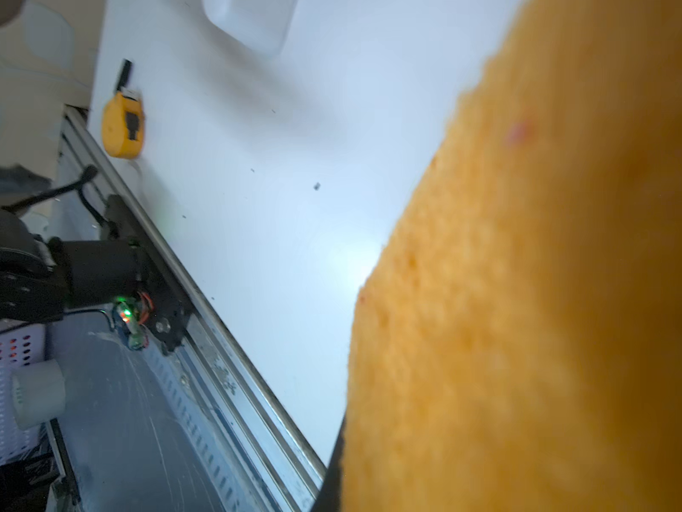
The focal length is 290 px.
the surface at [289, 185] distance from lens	21.5 centimetres.
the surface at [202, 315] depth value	29.4 centimetres.
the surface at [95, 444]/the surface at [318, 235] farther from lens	The surface at [95, 444].
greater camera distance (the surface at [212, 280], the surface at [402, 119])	The surface at [212, 280].
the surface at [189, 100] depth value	28.6 centimetres.
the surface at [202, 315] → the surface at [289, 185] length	16.0 centimetres.
